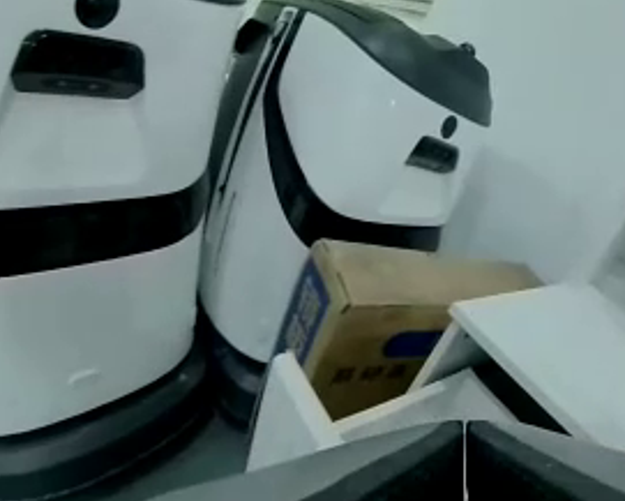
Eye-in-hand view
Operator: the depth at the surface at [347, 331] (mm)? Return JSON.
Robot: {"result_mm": 505}
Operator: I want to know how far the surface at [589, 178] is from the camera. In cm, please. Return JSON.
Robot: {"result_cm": 69.9}
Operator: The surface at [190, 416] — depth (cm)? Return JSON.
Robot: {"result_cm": 85.1}
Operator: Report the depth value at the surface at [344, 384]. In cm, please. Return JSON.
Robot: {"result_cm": 58.8}
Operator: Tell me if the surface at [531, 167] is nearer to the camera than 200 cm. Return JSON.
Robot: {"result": true}
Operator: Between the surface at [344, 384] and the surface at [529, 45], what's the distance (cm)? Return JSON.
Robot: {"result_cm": 110.5}
